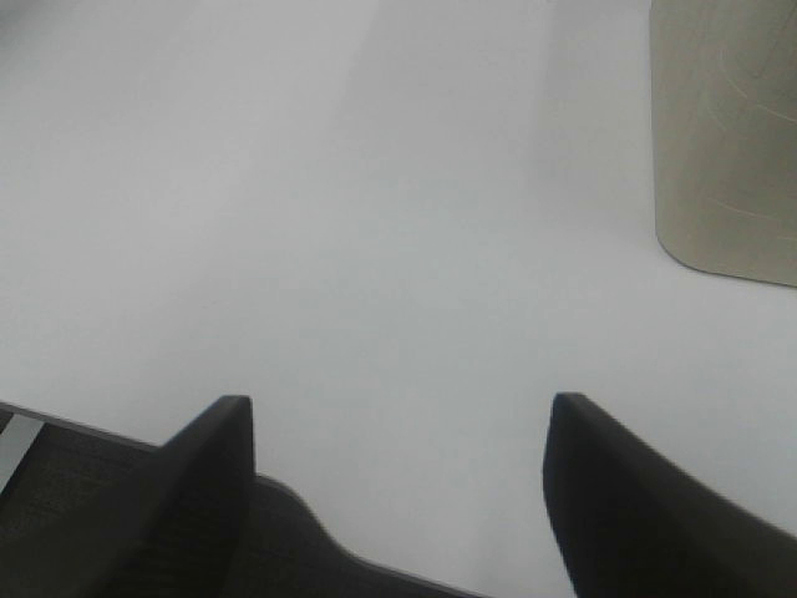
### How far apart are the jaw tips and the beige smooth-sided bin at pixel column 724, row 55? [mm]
260

